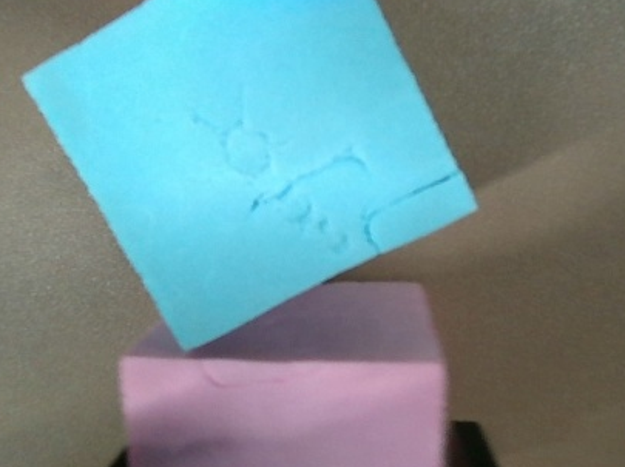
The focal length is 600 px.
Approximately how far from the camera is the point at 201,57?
0.105 metres

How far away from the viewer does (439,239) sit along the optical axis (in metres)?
0.164

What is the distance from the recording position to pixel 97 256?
177 millimetres

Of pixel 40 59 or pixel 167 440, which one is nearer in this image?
pixel 167 440

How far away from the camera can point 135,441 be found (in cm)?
12.0

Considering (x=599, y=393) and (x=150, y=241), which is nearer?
(x=150, y=241)

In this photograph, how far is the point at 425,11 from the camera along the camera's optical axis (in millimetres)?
153

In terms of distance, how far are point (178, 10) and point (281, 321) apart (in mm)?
67

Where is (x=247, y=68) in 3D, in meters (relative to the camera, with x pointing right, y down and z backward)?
(-0.011, -0.028, -0.104)

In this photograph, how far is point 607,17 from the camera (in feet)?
0.485

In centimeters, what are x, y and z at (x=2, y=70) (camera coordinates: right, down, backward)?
(-8.6, -4.5, -17.1)

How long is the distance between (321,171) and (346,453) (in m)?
0.054

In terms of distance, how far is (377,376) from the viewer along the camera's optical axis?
0.361 feet

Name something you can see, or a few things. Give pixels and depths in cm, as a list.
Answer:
- pink block (292, 461): 11.5 cm

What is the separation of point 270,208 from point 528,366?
100mm

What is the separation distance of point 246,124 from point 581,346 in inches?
4.60

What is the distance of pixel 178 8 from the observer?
0.104 meters
